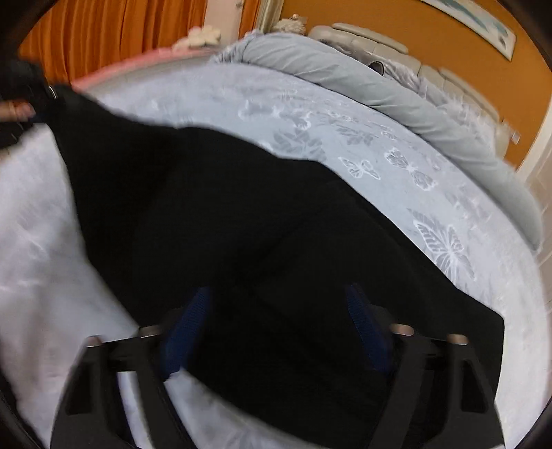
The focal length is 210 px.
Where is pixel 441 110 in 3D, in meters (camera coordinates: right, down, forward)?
(0.872, -0.649, 0.743)

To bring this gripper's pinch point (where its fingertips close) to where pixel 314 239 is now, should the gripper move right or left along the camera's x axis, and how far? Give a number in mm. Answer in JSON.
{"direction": "right", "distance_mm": 28}

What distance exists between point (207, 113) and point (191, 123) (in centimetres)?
5.2

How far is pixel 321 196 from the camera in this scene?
19.2 cm

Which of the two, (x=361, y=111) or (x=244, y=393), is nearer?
(x=244, y=393)

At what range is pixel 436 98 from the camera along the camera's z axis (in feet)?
2.449

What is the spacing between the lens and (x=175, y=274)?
0.137 metres

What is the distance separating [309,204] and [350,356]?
0.129 metres

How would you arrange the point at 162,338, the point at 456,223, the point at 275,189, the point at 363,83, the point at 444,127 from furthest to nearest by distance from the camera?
1. the point at 363,83
2. the point at 444,127
3. the point at 456,223
4. the point at 275,189
5. the point at 162,338

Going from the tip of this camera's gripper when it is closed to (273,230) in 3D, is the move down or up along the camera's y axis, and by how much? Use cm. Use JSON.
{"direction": "up", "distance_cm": 3.8}

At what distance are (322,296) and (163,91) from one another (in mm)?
600

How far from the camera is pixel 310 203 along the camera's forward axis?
7.35 inches

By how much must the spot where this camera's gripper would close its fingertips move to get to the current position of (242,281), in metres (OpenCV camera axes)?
(-0.026, -0.002, 0.018)

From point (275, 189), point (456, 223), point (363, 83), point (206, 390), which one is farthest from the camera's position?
point (363, 83)

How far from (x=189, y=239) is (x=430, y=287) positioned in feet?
0.745

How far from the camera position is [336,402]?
0.346 feet

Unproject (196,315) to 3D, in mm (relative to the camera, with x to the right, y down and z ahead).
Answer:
(-38, 39, 90)

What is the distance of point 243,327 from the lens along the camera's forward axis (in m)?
0.131

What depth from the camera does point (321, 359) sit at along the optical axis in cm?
12.4

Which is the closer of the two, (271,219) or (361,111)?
(271,219)

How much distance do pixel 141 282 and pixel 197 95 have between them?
46.1 cm

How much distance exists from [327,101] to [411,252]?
0.552 metres

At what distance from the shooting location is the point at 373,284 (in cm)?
14.6

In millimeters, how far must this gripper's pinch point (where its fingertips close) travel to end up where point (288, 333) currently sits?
32

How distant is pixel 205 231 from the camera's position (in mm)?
163

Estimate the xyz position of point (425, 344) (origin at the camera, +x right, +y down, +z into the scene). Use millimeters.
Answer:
(59, 44, 61)

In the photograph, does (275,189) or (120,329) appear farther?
(275,189)
